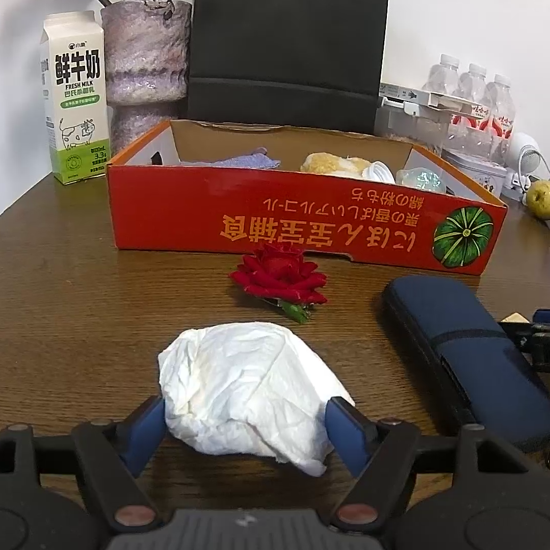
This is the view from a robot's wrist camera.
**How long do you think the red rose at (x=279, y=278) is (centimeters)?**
5.3

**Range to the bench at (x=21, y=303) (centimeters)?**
22.9

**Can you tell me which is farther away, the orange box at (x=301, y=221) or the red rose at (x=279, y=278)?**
orange box

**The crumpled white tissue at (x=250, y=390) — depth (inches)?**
5.2

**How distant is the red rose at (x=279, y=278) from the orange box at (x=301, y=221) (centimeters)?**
6.9

